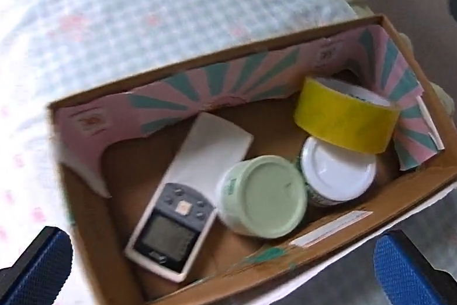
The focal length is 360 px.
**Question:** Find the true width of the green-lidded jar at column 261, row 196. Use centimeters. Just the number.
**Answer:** 7.6

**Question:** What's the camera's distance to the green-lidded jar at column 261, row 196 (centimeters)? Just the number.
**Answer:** 28.8

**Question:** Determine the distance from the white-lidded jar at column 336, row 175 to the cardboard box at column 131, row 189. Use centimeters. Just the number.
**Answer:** 18.5

